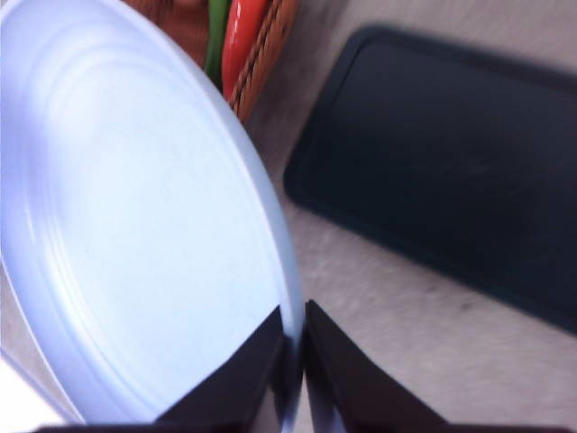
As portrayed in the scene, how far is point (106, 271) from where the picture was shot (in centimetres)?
19.0

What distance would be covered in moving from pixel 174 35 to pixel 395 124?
24.1 centimetres

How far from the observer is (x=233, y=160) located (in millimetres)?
98

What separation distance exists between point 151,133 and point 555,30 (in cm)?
29.1

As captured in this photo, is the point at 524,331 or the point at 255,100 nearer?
the point at 524,331

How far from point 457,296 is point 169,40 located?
0.246 metres

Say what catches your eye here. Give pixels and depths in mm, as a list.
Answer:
- light-blue plate (135, 226): 170 mm

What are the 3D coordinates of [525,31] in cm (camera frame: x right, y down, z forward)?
(16.5, -13.2, 29.3)

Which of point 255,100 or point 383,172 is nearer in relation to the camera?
point 383,172

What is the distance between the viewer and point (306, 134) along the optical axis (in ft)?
1.109

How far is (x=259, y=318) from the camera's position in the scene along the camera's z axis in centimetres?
13.3

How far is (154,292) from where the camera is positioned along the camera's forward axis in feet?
0.559

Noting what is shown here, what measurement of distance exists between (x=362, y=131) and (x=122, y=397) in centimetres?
24.0

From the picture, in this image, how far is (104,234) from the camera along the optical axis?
18.6 centimetres

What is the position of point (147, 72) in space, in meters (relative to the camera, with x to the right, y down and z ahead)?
(-0.049, -0.047, 0.134)

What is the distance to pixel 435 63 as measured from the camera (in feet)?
1.009

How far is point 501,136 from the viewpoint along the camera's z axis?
28.3 cm

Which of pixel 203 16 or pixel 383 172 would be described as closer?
pixel 383 172
